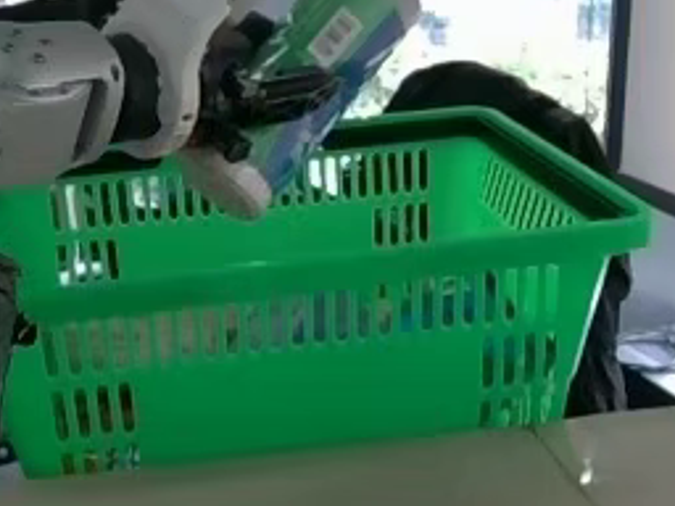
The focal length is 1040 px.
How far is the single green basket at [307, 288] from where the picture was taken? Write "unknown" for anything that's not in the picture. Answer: 0.531 metres
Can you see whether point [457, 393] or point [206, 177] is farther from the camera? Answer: point [457, 393]
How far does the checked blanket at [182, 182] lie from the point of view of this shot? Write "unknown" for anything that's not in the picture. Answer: unknown
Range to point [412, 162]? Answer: 0.840 metres
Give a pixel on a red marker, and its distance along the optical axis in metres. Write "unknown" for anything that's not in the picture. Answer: unknown
